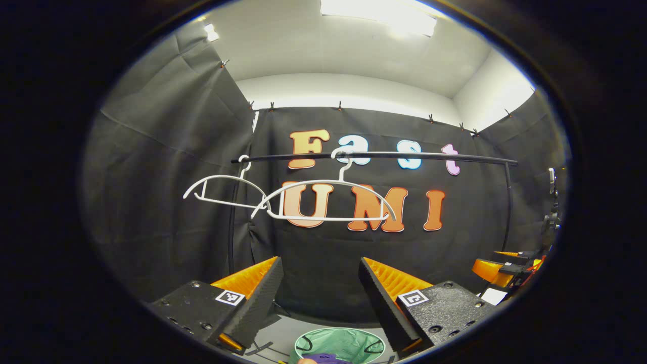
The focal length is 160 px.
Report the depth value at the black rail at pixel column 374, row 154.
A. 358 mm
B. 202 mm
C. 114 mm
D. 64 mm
A
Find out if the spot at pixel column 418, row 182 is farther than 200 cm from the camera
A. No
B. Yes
A
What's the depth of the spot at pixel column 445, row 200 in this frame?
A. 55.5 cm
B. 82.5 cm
B
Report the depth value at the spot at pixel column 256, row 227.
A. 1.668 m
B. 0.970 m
B
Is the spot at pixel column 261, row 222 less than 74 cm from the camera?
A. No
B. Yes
A
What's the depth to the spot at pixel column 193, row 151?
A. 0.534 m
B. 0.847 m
A
